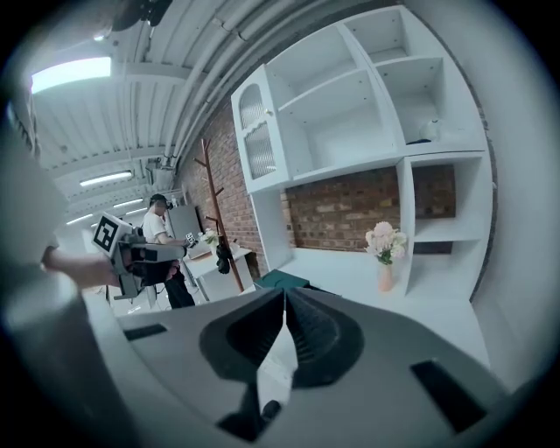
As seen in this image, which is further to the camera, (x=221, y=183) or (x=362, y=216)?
(x=221, y=183)

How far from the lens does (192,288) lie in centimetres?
205.2

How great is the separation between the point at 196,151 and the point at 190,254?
165.2 centimetres

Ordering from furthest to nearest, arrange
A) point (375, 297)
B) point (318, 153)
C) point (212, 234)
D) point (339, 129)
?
point (212, 234)
point (318, 153)
point (339, 129)
point (375, 297)

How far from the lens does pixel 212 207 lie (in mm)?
1844

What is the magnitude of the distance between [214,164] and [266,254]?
1.410 meters

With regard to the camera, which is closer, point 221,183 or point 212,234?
point 212,234

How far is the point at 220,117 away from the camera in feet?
4.044

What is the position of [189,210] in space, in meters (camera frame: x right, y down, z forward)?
(-1.776, -0.241, 2.196)

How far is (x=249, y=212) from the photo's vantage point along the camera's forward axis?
1286 mm

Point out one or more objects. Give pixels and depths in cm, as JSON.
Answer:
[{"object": "box", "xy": [282, 279], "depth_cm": 60.6}]

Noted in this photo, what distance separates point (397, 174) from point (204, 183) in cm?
225.5

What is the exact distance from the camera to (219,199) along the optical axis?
1630 mm

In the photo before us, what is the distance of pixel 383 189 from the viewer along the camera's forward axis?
568mm

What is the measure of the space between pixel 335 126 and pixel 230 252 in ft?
3.275

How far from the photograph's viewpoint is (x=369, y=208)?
638 millimetres

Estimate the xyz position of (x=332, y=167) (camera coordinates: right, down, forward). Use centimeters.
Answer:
(16.8, -19.2, 42.1)

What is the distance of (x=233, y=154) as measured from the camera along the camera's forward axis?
1.225 metres
